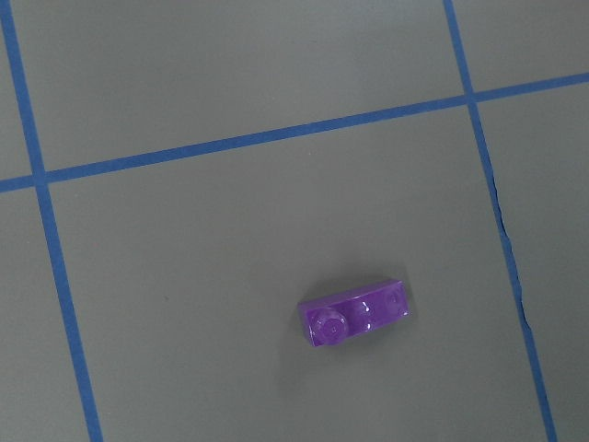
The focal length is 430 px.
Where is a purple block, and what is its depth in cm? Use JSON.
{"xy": [332, 318], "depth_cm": 32.9}
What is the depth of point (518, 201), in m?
0.421
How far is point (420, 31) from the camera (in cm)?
41.5
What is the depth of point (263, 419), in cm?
37.1
